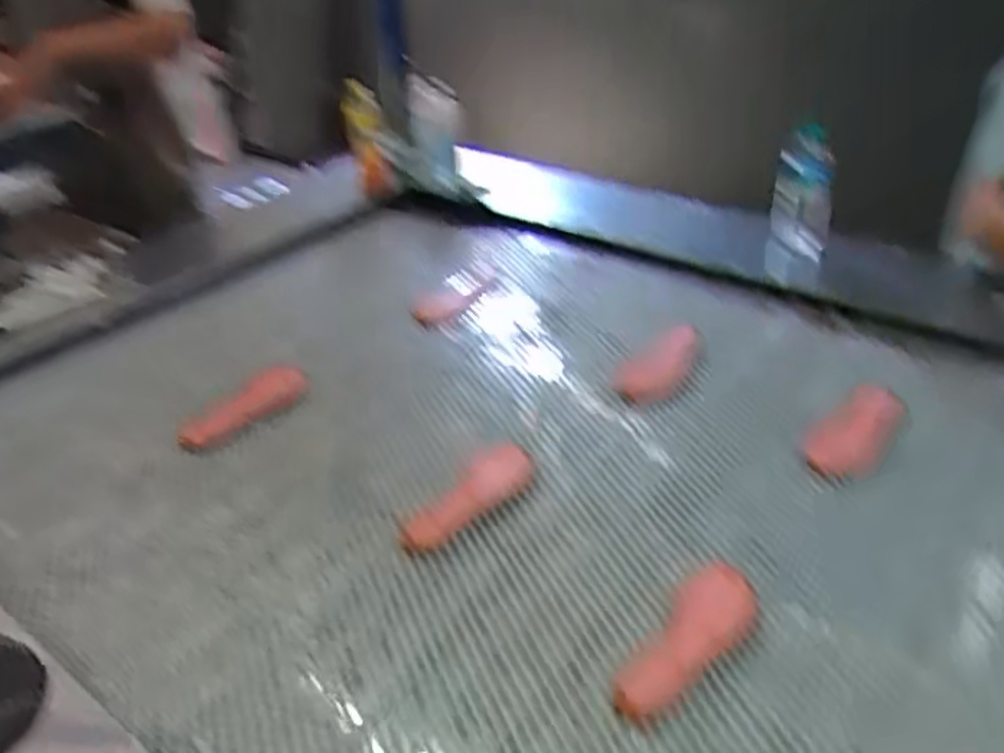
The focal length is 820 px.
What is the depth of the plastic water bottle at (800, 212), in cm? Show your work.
Opposite edges: (804, 125), (786, 281)
Real size ~ 29.3 cm
Size in the image = sqrt((804 - 786)**2 + (281 - 125)**2) = 157 px
Depth = focal length * real size / size in the image = 820 * 29.3 / 157 = 153.0 cm
